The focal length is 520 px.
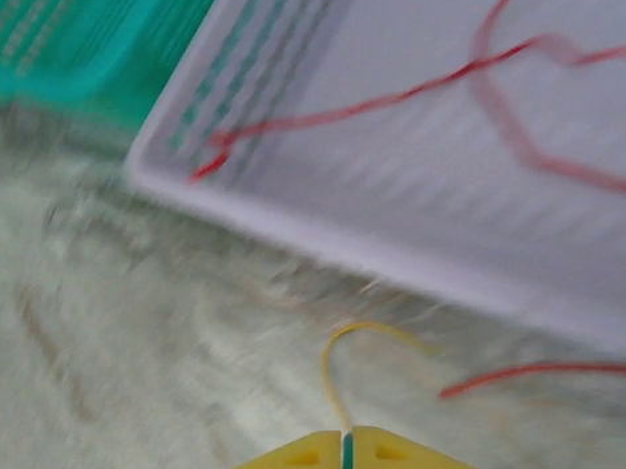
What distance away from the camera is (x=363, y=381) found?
0.235 metres

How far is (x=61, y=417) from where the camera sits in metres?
0.295

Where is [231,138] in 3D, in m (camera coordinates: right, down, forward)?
(-0.042, -0.049, 0.274)

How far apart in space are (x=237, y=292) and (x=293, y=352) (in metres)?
0.049

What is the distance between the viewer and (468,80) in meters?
0.274

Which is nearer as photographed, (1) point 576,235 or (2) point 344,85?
(1) point 576,235

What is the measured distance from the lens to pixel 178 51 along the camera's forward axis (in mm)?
256

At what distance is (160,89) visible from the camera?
26.0cm

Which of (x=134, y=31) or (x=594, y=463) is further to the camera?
(x=134, y=31)

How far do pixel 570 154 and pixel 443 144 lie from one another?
61 mm

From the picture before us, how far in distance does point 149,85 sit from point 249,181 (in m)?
0.072

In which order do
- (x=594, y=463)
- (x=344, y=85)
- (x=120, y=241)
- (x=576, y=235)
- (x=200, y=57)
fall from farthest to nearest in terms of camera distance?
(x=120, y=241) → (x=344, y=85) → (x=200, y=57) → (x=576, y=235) → (x=594, y=463)

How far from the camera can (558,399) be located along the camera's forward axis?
0.657ft

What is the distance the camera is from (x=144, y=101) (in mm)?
257

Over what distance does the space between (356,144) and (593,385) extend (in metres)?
0.166

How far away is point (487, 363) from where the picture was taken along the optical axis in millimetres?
217

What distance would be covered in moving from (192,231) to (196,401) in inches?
3.93

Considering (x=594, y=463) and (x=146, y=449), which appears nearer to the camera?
(x=594, y=463)

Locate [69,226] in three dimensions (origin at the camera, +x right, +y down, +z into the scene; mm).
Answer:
(-163, -5, 357)

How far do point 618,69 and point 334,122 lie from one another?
0.145m

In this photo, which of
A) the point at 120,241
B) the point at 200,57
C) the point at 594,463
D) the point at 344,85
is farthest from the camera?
the point at 120,241

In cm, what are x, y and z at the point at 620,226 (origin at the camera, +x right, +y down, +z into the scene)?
(13.2, -0.4, 21.5)

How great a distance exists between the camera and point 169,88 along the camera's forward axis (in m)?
0.240
